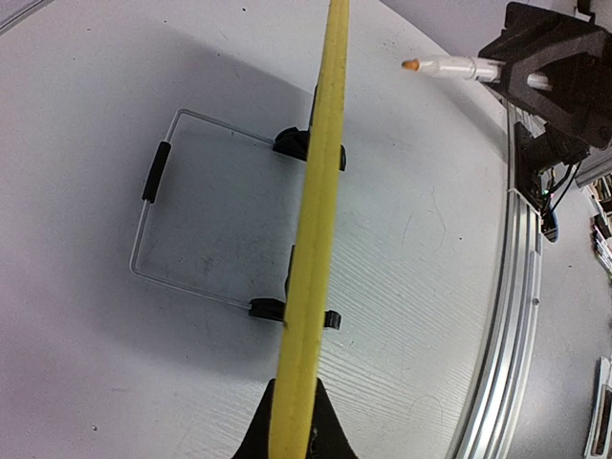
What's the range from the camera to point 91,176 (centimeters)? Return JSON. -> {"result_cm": 23.3}
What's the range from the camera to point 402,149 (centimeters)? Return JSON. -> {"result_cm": 38.4}
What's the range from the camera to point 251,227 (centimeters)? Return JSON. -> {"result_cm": 27.4}
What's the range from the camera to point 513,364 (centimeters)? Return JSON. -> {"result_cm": 32.7}
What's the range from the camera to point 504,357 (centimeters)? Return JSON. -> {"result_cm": 32.6}
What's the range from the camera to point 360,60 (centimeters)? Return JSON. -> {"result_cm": 42.4}
